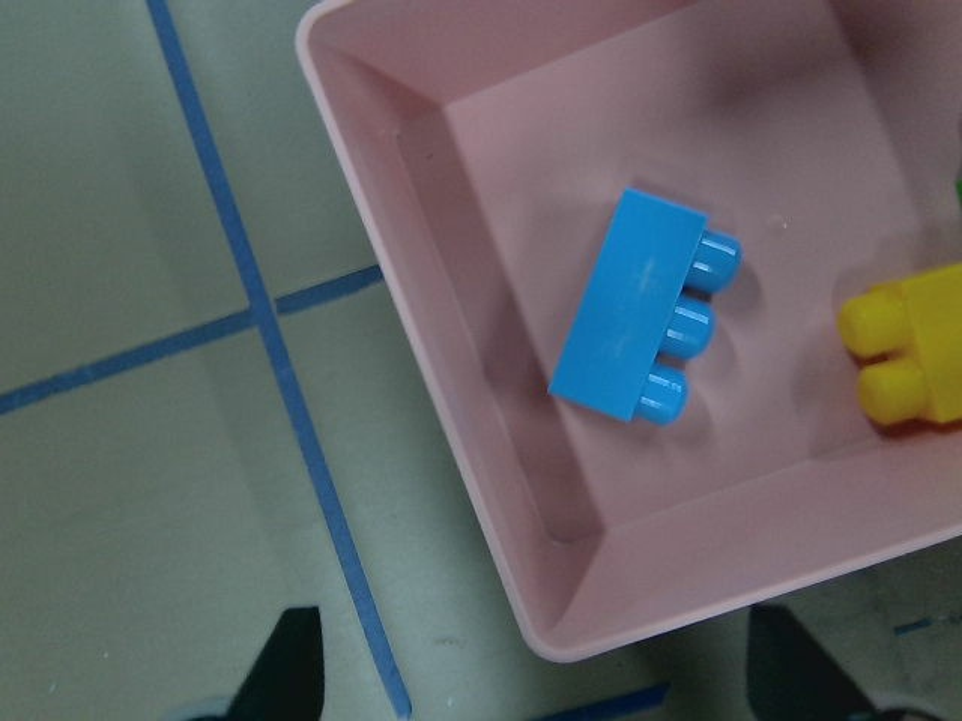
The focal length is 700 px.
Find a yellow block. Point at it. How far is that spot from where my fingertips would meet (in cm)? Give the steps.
Where the fingertips would meet: at (539, 613), depth ≈ 16.0 cm
Yellow block: at (904, 326), depth ≈ 29.3 cm
Ahead = object depth - fingertip depth = 29.3 - 16.0 = 13.3 cm
Right of the fingertips ≈ 16.4 cm
Down from the fingertips ≈ -7.3 cm
Straight-line distance = √(ahead² + right² + down²) = √(13.3² + 16.4² + (-7.3)²) = 22.3 cm
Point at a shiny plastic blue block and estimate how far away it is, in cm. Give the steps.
Location: (636, 319)
Opposite edges: (609, 415), (688, 209)
Size in pixels = √((688 - 609)² + (415 - 209)²) = 221 px
True size ≈ 9.4 cm
Distance from the camera = focal length × true size / size in pixels = 700 × 9.4 / 221 = 29.8 cm
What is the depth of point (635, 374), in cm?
29.9
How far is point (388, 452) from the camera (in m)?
0.344
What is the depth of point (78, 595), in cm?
36.1
